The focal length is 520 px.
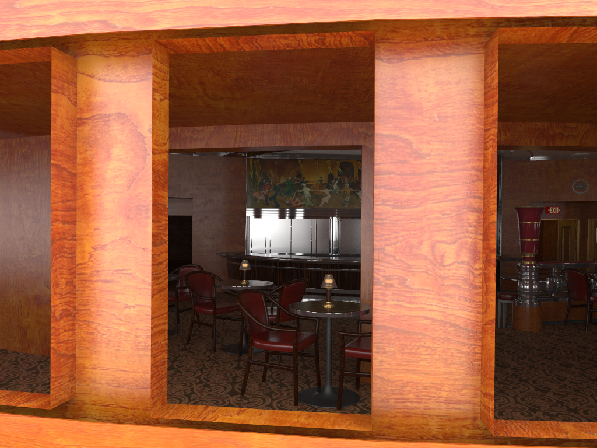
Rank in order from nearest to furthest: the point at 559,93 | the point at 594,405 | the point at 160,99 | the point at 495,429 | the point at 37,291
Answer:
the point at 495,429 → the point at 160,99 → the point at 559,93 → the point at 594,405 → the point at 37,291

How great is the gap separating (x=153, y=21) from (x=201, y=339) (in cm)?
473

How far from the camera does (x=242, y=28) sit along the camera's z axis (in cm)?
207

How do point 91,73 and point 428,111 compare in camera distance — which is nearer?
point 428,111

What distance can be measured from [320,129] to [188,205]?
992 cm

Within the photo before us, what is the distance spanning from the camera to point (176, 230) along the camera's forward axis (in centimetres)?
2620

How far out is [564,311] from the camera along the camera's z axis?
7.29m

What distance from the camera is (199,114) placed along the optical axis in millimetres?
4186

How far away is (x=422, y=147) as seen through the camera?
200 cm

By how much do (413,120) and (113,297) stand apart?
1.42 m

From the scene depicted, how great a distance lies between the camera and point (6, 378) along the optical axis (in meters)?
4.51

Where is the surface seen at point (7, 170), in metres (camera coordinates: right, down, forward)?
(-3.10, -0.65, 5.51)

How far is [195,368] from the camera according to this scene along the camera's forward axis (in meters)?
4.87

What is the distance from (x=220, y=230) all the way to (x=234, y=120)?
9251 millimetres

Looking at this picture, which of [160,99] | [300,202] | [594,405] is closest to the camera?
[160,99]

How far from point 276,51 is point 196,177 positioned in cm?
1111

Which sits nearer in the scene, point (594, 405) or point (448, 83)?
point (448, 83)

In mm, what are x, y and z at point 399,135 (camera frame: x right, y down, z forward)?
(390, -372, 2003)

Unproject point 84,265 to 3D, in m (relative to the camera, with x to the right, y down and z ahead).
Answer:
(-0.91, 0.14, 2.20)

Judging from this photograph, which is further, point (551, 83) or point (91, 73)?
point (551, 83)

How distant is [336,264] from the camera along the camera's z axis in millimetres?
11150

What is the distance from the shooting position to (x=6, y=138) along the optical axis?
18.0 feet

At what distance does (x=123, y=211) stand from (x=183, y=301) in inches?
391
